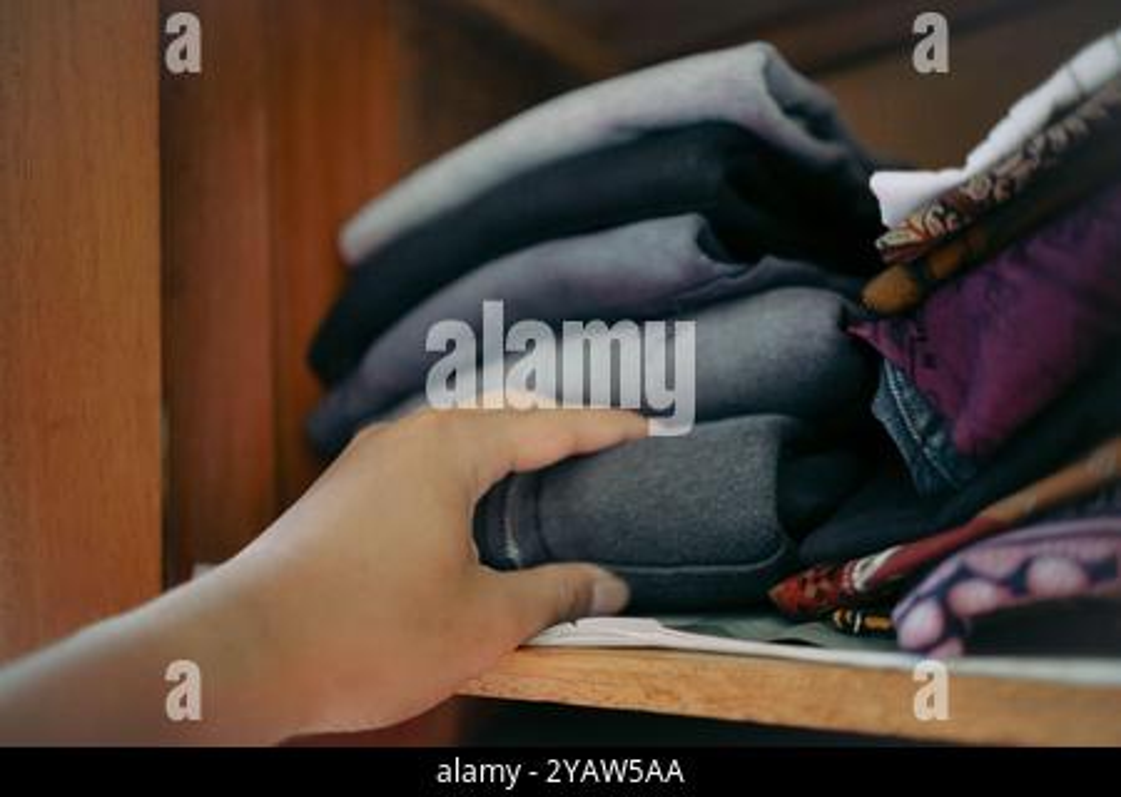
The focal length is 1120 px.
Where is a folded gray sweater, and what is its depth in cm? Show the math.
Position in the image: (614, 123)
Edge pixels: (345, 227), (818, 88)
Span in pixels = √((818 - 345)² + (227 - 88)²) = 493 px
Actual span ≈ 23.7 cm
Depth = focal length × actual span / span in pixels = 1120 × 23.7 / 493 = 53.8 cm
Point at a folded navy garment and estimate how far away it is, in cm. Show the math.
Position in the image: (609, 198)
Edge pixels: (320, 327), (863, 188)
Span in pixels = √((863 - 320)² + (327 - 188)²) = 561 px
Actual span ≈ 27.3 cm
Depth = focal length × actual span / span in pixels = 1120 × 27.3 / 561 = 54.5 cm
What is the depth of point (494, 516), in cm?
48.2
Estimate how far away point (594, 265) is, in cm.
52.7
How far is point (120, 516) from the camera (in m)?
0.499
